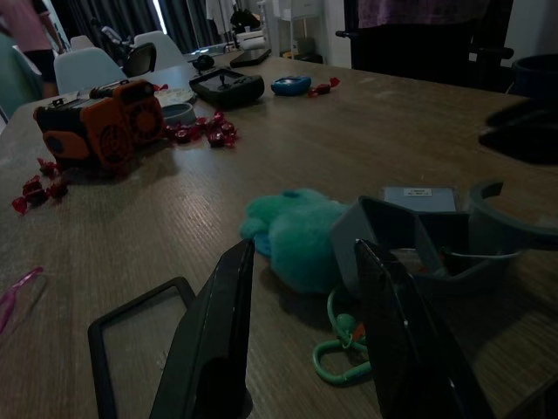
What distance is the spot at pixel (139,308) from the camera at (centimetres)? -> 24.0
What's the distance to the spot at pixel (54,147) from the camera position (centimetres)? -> 44.3
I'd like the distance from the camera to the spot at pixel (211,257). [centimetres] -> 27.4
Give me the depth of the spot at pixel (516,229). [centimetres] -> 18.0
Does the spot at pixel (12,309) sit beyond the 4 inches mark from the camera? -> yes
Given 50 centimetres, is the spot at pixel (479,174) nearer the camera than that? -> yes
